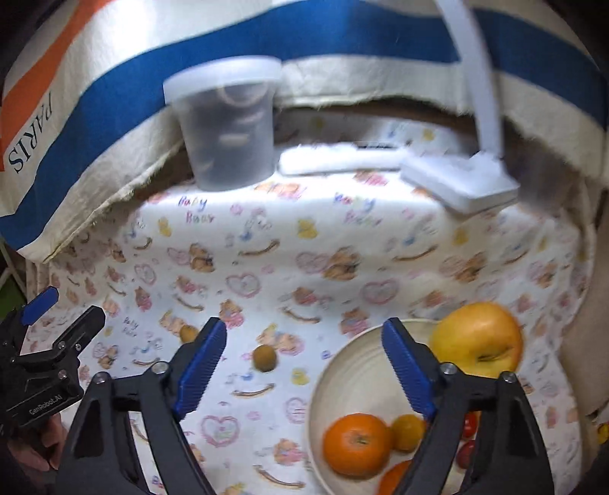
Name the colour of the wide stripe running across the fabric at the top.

The wide stripe is blue.

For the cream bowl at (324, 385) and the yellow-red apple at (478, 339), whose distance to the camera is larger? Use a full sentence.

Of the cream bowl at (324, 385) and the yellow-red apple at (478, 339), the camera is farther from the cream bowl.

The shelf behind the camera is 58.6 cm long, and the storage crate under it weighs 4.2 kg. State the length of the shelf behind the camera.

The shelf is 58.6 cm long.

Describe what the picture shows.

Black gripper fingers with blue pads reach over a cloth printed with cartoon bears and hearts, where a pale dish holds several fruits near a lidded plastic tub and a white stand.

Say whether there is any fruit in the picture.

Yes, there is.

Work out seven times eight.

Fifty-six

